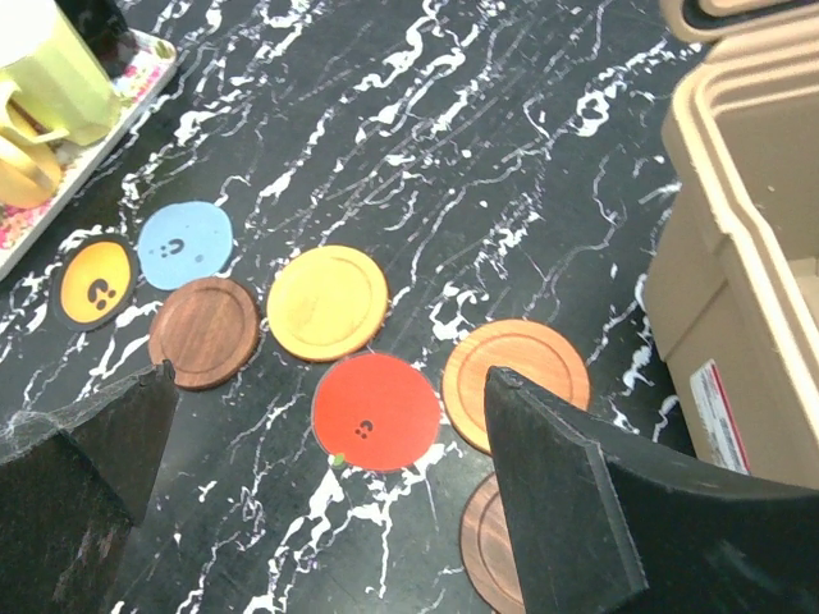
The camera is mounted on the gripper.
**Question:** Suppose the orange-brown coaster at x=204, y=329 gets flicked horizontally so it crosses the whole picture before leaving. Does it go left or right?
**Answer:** right

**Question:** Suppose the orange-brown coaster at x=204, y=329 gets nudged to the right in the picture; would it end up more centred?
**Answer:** yes

